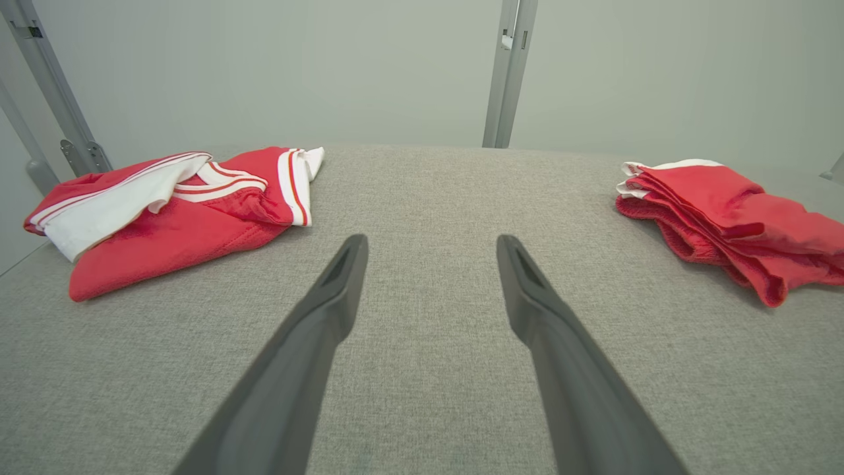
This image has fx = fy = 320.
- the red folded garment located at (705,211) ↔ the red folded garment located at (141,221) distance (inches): 18.2
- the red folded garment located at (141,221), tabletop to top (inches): 1.4
